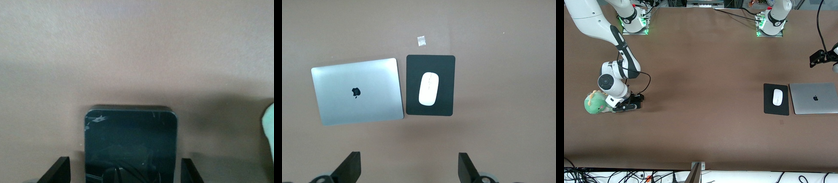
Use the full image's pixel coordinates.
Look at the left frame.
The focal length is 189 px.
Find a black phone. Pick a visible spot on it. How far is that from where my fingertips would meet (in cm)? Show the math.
Where the fingertips would meet: at (127, 162), depth ≈ 16.4 cm
Black phone: at (130, 154), depth ≈ 14.5 cm
Forward = object depth - fingertip depth = 14.5 - 16.4 = -1.9 cm
Right of the fingertips ≈ 0.4 cm
Down from the fingertips ≈ -1.3 cm
Total distance = √(forward² + right² + down²) = √((-1.9)² + 0.4² + (-1.3)²) = 2.3 cm
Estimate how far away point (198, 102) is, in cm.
15.8
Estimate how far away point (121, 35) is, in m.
0.148
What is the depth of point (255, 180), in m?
0.168
